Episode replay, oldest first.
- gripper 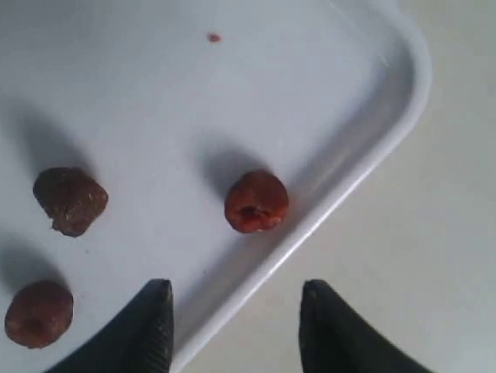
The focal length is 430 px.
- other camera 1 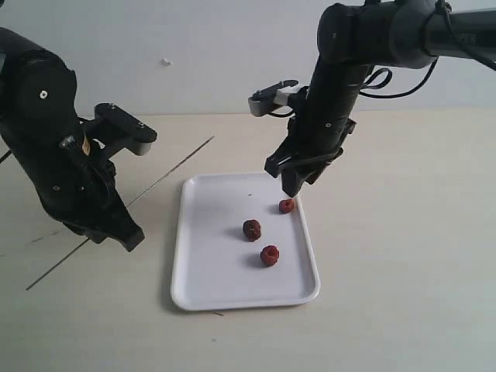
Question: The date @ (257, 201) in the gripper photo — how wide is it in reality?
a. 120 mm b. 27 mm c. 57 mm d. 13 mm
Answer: b.

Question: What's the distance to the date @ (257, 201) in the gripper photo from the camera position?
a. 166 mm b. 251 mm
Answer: a.

